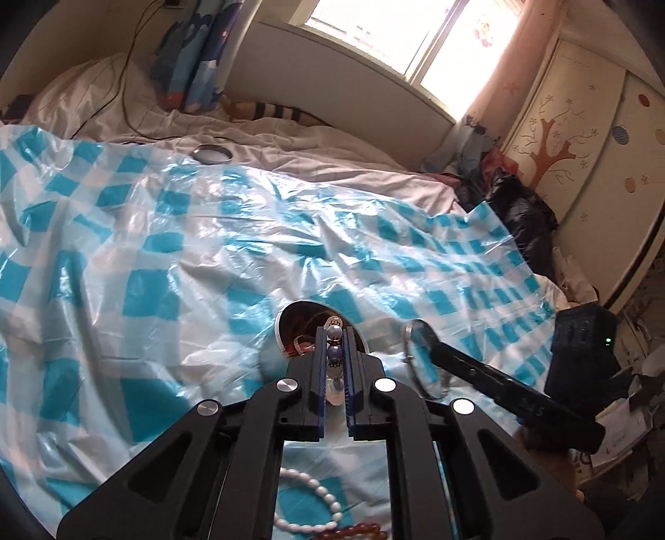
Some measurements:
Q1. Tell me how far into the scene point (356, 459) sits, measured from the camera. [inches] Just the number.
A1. 7.0

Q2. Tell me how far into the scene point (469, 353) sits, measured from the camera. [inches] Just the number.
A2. 13.7

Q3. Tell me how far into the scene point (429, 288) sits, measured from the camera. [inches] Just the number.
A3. 18.0

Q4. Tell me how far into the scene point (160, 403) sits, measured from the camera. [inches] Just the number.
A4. 5.8

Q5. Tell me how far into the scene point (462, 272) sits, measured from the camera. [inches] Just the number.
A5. 22.2

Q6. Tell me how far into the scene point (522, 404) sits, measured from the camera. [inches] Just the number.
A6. 4.2

